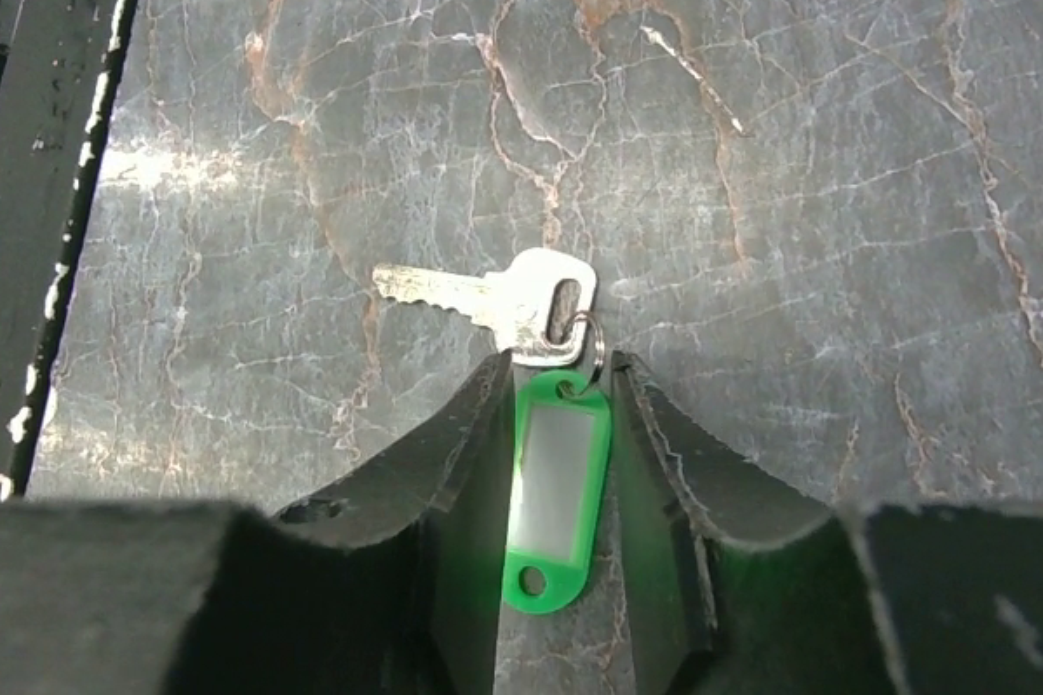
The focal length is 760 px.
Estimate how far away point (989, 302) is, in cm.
13.9
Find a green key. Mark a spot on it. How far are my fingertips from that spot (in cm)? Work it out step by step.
Where the fingertips would meet: at (561, 368), depth ≈ 15.0 cm
Green key: at (565, 429), depth ≈ 15.4 cm
Ahead = object depth - fingertip depth = 15.4 - 15.0 = 0.4 cm
Right of the fingertips ≈ 0.1 cm
Down from the fingertips ≈ 1.3 cm
Distance = √(ahead² + right² + down²) = √(0.4² + 0.1² + 1.3²) = 1.4 cm
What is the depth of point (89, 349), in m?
0.194
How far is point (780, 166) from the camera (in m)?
0.153
